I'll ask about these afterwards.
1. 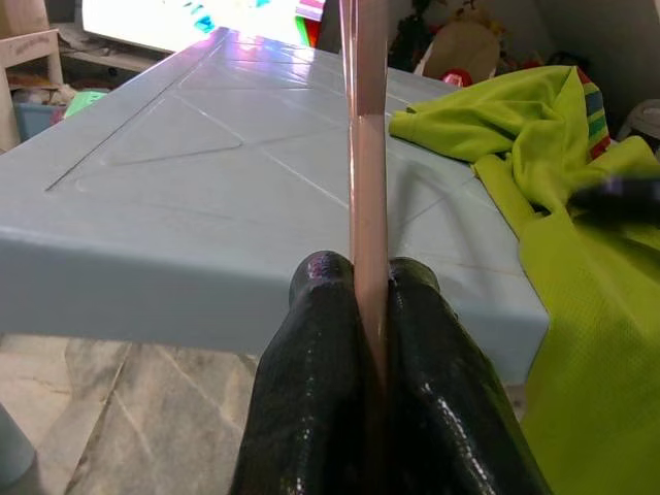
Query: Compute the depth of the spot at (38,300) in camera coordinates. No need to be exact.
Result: ~133 millimetres
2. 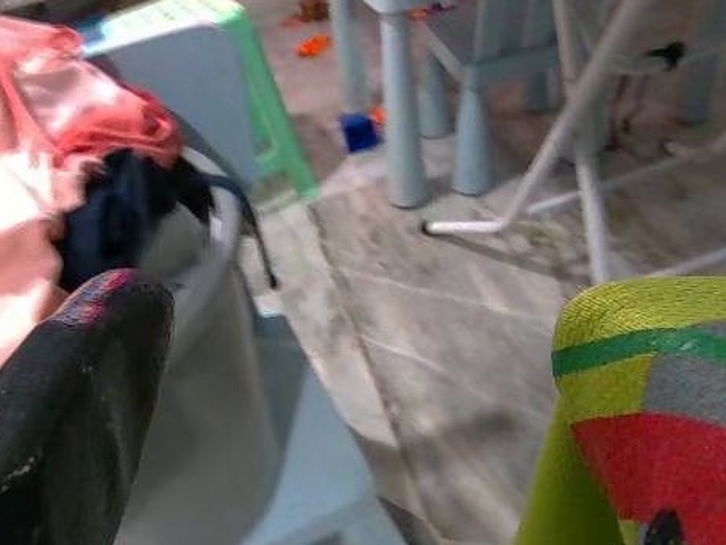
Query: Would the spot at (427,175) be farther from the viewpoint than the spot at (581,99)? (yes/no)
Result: yes
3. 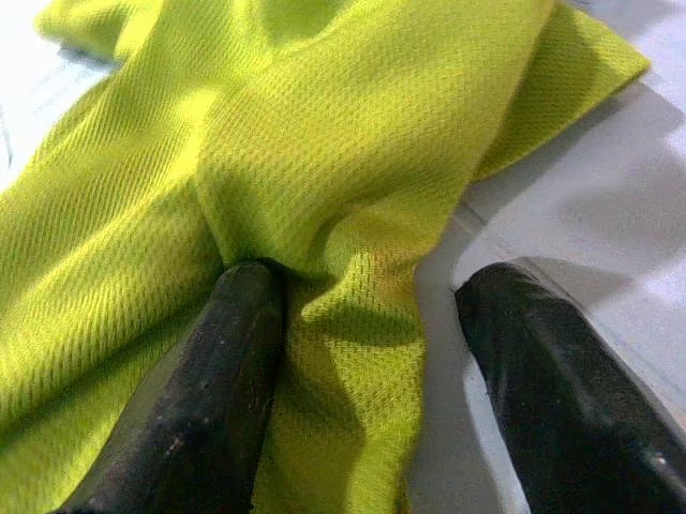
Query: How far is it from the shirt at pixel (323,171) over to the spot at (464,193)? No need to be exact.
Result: ~46 millimetres
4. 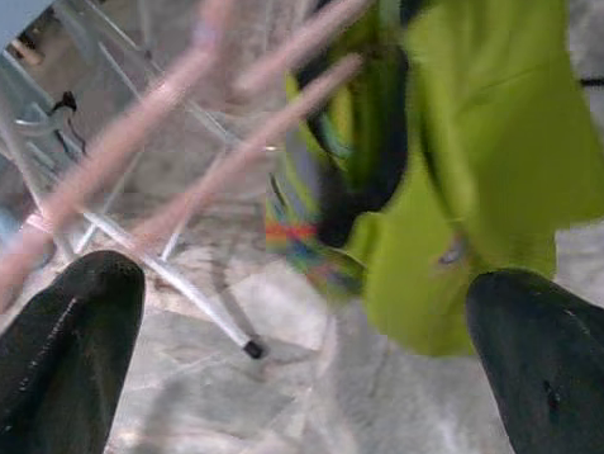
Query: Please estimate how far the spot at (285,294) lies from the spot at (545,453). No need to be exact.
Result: ~945 millimetres
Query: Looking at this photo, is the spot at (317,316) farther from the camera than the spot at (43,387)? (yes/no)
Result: yes
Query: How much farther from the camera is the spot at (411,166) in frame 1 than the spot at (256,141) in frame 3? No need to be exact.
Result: 218 millimetres
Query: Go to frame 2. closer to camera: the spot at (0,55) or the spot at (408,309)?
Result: the spot at (0,55)
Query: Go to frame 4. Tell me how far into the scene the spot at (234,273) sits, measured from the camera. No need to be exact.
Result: ~1079 millimetres
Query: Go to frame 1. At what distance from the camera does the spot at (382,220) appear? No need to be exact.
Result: ~88 millimetres
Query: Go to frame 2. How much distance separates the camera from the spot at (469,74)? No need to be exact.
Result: ~1182 millimetres
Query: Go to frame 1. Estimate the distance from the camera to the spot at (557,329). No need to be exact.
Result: ~170 millimetres
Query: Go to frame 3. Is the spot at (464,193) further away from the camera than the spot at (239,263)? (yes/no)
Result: yes
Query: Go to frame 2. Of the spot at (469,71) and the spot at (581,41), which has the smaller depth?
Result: the spot at (581,41)
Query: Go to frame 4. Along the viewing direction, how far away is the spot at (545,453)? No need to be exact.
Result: ~76 millimetres
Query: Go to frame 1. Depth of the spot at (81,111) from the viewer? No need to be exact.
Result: ~224 millimetres
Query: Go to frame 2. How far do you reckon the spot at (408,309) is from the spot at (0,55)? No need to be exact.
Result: ~832 millimetres
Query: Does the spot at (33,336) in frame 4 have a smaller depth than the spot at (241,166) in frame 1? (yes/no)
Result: yes
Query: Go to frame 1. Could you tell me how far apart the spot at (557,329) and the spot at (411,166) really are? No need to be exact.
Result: ~165 millimetres
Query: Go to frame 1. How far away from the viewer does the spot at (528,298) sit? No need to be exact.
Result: ~178 millimetres
